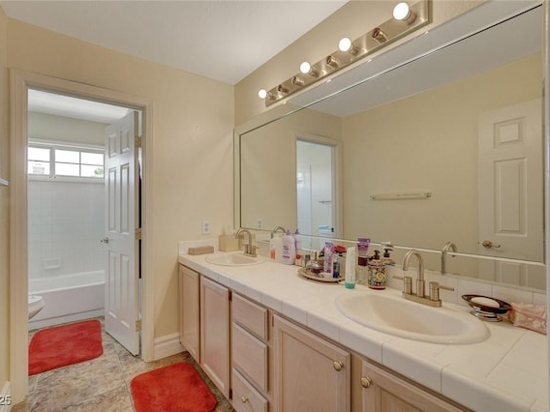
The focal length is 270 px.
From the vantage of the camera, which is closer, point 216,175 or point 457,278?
point 457,278

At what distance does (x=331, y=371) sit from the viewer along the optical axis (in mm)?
968

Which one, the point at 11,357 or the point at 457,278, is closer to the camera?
the point at 457,278

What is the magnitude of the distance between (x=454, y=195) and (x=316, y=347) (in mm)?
869

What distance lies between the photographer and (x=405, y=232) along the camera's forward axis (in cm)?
136

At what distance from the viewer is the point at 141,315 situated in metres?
2.14

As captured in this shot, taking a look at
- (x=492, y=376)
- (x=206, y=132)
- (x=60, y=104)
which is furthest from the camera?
(x=60, y=104)

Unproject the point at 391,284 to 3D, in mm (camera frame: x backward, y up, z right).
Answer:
(-1339, -386, 568)

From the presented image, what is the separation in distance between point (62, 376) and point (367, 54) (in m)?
2.91

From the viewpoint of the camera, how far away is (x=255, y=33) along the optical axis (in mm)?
1847

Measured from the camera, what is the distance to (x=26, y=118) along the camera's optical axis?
1.67 metres

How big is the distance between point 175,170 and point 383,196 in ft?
5.32

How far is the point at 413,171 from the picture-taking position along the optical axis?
1.34 metres

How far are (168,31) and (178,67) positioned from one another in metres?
0.45

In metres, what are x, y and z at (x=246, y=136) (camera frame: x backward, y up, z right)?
(-2.47, 0.64, -0.27)

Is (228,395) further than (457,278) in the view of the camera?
Yes

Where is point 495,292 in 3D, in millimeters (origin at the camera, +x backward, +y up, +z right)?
(-1055, -330, 836)

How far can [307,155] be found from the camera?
1943 mm

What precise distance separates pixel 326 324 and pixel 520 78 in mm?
1150

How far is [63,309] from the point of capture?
277 centimetres

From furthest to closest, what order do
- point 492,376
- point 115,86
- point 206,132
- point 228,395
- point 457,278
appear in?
point 206,132, point 115,86, point 228,395, point 457,278, point 492,376

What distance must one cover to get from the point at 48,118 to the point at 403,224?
4192mm

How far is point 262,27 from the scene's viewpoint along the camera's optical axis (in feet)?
5.87
